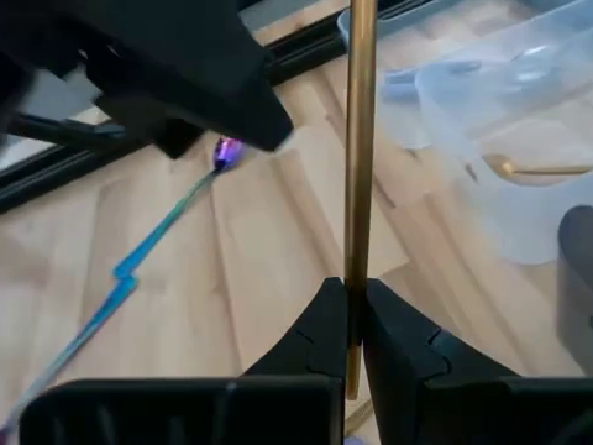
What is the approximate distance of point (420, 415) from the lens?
0.063 meters

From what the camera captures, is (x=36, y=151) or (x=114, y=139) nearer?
(x=114, y=139)

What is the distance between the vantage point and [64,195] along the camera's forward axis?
49.6cm

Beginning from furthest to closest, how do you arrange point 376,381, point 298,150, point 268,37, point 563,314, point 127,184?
point 268,37 > point 127,184 > point 298,150 > point 563,314 > point 376,381

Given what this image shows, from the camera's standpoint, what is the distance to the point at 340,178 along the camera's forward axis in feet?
1.159

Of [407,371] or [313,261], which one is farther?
[313,261]

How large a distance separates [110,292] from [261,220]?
0.149m

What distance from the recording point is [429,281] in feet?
0.863

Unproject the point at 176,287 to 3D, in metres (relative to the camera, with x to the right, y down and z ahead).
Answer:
(-0.100, 0.054, 0.340)

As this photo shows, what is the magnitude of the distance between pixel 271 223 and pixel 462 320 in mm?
175

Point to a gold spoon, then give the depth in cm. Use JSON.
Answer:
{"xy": [360, 136], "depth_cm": 8.9}

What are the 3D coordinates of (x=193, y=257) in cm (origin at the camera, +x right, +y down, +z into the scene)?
(-8.9, 3.1, 35.5)

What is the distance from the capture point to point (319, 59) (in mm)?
482

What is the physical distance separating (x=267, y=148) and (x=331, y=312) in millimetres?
62

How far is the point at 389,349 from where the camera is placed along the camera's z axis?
7.6 centimetres

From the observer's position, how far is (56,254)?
16.88 inches

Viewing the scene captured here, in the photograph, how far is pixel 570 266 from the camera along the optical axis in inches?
6.26

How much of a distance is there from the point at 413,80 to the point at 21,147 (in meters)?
0.581
